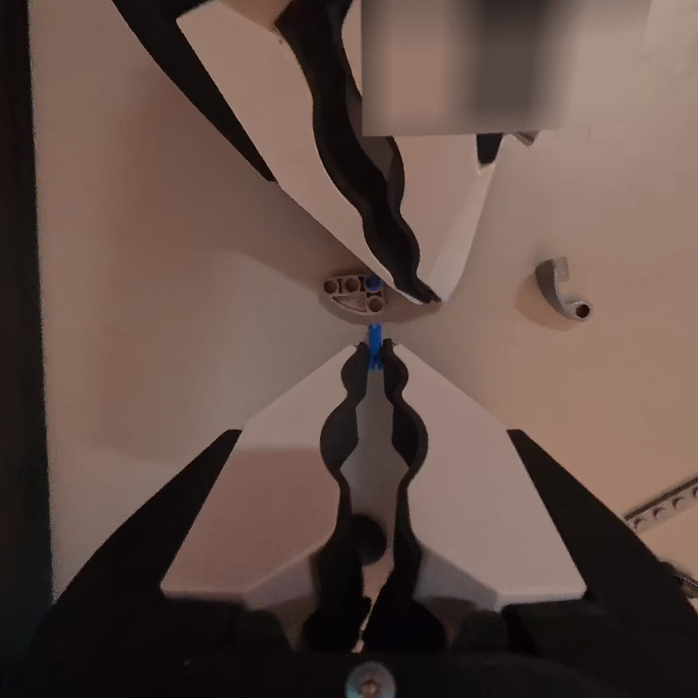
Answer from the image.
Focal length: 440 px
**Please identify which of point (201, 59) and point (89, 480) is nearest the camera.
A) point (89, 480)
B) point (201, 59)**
B) point (201, 59)

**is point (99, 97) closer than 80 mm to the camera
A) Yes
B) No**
B) No

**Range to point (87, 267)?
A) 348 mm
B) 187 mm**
B) 187 mm

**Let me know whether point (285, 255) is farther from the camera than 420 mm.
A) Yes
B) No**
B) No

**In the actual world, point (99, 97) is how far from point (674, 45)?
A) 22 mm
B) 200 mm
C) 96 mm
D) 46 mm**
B) 200 mm

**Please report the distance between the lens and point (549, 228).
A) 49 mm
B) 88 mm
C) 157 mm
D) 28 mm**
C) 157 mm

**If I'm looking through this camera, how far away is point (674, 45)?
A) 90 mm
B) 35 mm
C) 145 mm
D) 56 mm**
C) 145 mm

